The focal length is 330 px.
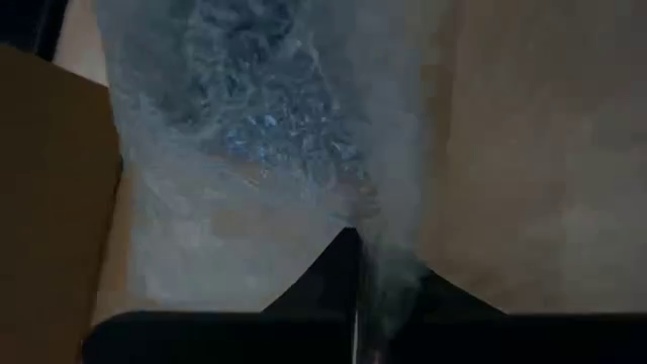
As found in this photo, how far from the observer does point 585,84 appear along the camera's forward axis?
12.1cm

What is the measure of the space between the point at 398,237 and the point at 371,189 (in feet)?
0.08

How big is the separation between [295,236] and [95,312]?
0.22 metres

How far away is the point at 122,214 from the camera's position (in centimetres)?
28.3

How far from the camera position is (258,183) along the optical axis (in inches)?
7.38

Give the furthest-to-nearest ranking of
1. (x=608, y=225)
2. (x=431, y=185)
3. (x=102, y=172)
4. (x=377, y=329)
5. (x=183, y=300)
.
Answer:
(x=102, y=172)
(x=183, y=300)
(x=431, y=185)
(x=608, y=225)
(x=377, y=329)

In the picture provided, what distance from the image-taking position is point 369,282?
0.09 metres

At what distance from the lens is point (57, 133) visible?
0.837 feet

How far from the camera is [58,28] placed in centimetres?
47.6

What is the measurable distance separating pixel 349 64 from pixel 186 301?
0.18 meters

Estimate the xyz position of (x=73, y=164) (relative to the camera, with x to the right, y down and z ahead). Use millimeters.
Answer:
(-208, -17, 266)

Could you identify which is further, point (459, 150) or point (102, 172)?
point (102, 172)

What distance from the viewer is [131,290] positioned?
0.821 feet

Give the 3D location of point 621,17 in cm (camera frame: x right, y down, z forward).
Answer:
(10.9, -6.2, 12.0)

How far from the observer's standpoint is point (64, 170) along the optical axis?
0.26 meters

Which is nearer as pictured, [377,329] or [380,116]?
[377,329]

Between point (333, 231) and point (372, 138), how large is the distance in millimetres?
49

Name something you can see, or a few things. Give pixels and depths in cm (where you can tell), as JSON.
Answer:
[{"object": "bubble wrap", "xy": [373, 272], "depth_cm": 8.4}, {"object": "mug", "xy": [265, 121]}]
